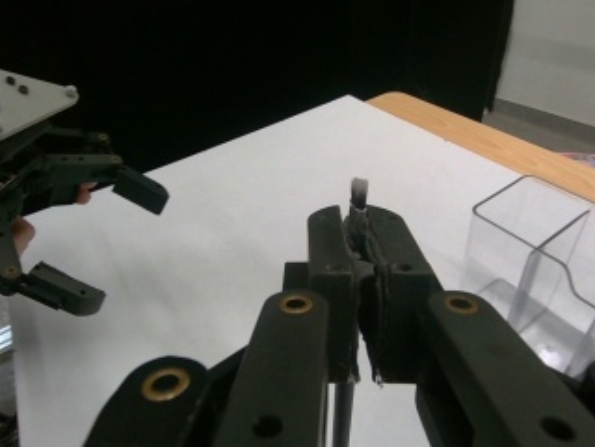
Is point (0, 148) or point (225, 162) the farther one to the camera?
point (225, 162)

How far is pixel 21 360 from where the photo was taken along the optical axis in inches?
12.94

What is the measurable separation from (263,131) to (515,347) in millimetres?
543

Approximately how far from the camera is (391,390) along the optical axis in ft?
0.880

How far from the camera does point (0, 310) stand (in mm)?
1299

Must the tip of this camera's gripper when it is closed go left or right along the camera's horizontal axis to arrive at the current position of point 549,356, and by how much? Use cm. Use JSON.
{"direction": "right", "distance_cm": 14.1}

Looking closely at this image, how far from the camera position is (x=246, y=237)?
1.334 feet

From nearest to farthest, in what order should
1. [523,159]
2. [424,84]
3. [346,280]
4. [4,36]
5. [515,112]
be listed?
[346,280] < [523,159] < [4,36] < [424,84] < [515,112]

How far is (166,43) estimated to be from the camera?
108.2 cm

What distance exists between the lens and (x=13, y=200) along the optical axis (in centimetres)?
24.9

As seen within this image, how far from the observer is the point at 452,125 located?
57.0 cm

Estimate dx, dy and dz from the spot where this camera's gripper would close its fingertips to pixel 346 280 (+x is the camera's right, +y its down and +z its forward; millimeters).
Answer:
(-3, 5, -31)

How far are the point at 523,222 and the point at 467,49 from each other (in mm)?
1197

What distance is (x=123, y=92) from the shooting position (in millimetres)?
1087

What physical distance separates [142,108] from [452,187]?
95.9 centimetres

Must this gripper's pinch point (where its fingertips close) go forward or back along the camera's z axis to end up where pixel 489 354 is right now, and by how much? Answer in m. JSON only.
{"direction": "back", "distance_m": 0.054}

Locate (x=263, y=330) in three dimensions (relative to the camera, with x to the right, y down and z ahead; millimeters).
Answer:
(-5, 17, 66)

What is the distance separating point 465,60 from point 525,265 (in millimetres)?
1271

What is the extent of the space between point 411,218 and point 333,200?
0.282ft

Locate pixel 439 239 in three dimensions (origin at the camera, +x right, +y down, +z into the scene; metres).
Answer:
(0.132, 0.015, 0.371)

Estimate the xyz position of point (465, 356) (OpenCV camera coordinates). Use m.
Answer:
(0.025, 0.019, 0.058)

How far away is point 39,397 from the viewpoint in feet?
0.987

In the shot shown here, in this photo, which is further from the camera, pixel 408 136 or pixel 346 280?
pixel 408 136

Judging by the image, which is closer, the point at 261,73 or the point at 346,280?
the point at 346,280

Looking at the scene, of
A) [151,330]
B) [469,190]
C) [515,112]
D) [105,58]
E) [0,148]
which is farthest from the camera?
[515,112]

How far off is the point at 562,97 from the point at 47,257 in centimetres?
181.0

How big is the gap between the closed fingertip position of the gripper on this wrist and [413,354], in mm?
39
